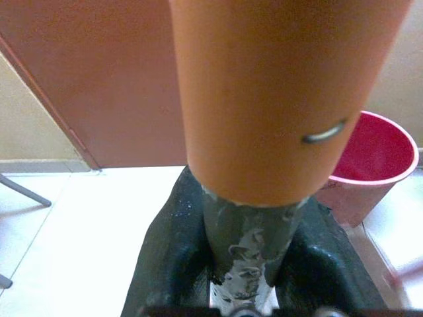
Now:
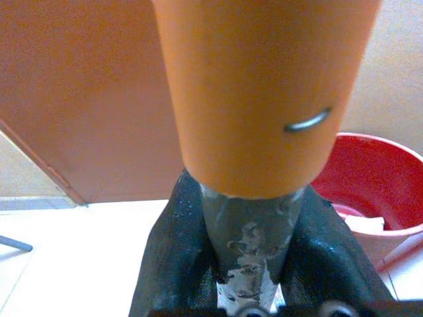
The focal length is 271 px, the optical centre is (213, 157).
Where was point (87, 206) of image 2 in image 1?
[101, 171]
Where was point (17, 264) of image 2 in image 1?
[38, 221]
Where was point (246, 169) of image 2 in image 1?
moved
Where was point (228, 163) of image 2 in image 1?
moved
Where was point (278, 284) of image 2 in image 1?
on the gripper
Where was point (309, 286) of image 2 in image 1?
on the gripper
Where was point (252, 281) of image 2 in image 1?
on the gripper
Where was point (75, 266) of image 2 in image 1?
[90, 222]
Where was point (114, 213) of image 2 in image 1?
[125, 178]
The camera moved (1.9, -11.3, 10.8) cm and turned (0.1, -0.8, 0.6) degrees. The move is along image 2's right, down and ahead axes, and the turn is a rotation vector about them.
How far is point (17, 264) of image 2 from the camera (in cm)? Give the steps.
Same point in image 1: (38, 221)
Lens distortion: small
With the camera's turn undone = (38, 221) rotated by (-0.1, 0.8, -0.6) degrees = (44, 223)
Disparity in y = 223 − 264 = -41 px
Pixels from centre = 223 − 157 = 66 px
Depth = (focal length × move down − pixels from centre × move ahead) ÷ disparity = (271 × (-11.3) − 66 × 10.8) ÷ (-41) = (-3062.3 − 712.8) ÷ (-41) = -3775.1 ÷ (-41) = 92.1 cm
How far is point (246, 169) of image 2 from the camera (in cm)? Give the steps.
Same point in image 1: it moved, so can't triangulate
Estimated depth ≈ 5.5 cm
